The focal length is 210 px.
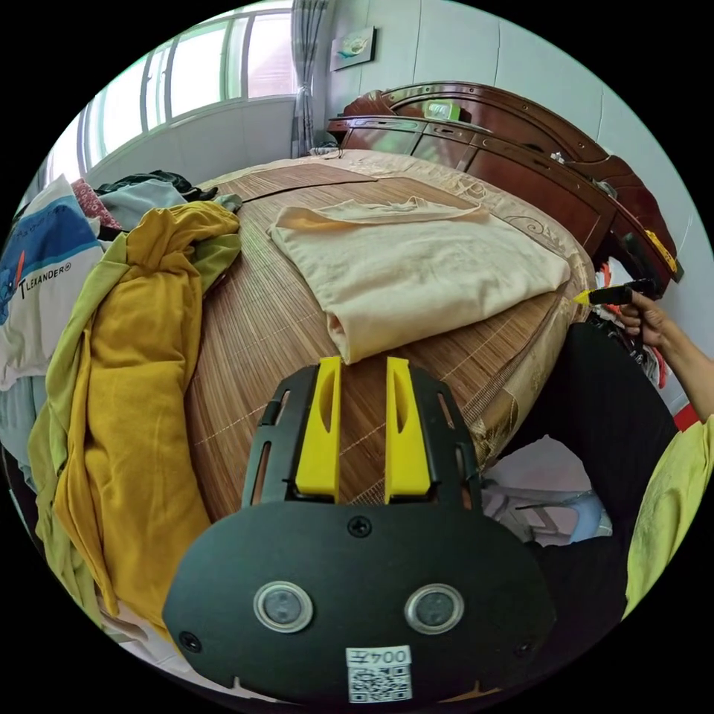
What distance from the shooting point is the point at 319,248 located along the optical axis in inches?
13.16

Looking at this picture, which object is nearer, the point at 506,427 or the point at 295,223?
the point at 506,427

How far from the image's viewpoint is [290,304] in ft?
0.929

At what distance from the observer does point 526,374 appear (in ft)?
0.809

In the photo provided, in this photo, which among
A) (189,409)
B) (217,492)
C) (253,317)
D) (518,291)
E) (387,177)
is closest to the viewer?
(217,492)

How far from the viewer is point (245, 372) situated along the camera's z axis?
0.728 feet

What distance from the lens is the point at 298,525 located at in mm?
45

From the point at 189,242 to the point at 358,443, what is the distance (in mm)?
405

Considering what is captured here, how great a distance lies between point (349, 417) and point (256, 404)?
0.325 ft

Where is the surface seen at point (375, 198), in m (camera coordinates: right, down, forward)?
(0.052, -0.555, 0.582)

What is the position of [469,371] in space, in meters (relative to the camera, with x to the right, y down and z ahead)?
(0.131, 0.011, 0.232)

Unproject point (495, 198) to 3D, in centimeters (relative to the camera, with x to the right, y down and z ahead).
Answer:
(62.3, -75.2, 66.3)

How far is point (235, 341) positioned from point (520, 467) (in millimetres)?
985

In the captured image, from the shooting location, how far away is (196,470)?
155mm

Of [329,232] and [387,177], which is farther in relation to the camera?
[387,177]

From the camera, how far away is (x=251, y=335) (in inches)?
9.95

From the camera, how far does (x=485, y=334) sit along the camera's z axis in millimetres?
267

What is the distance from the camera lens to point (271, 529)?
4.3cm

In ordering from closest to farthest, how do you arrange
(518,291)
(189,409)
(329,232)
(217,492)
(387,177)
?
(217,492) < (189,409) < (518,291) < (329,232) < (387,177)

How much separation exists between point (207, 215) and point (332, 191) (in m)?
0.505

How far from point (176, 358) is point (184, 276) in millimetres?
149

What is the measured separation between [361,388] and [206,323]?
0.254 m

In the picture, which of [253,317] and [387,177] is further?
[387,177]
